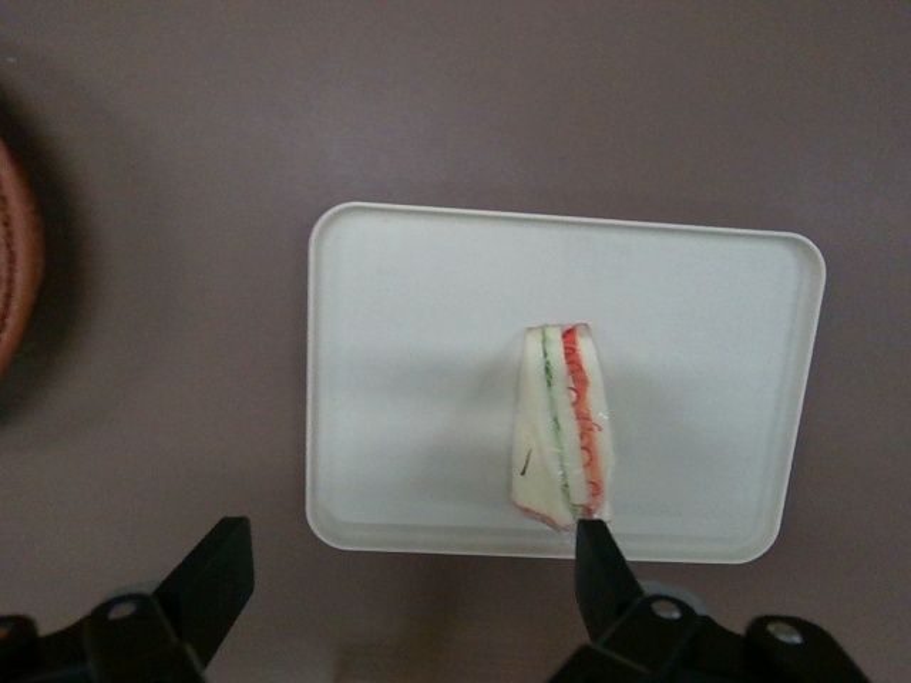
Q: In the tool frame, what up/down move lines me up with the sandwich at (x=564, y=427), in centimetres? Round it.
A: It's 4 cm down in the gripper's frame.
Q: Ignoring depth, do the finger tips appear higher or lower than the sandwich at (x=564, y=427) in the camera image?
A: In the camera image, the finger tips appear lower than the sandwich at (x=564, y=427).
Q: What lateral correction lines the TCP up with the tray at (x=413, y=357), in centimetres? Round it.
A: I'd say 2 cm to the left.
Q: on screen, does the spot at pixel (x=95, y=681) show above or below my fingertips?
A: In the image, the spot at pixel (x=95, y=681) is below the fingertips.
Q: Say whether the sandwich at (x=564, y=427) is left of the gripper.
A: No.
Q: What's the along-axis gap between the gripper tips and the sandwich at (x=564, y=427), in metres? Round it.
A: 0.21 m or so.
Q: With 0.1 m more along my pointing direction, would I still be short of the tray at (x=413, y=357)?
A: Yes.
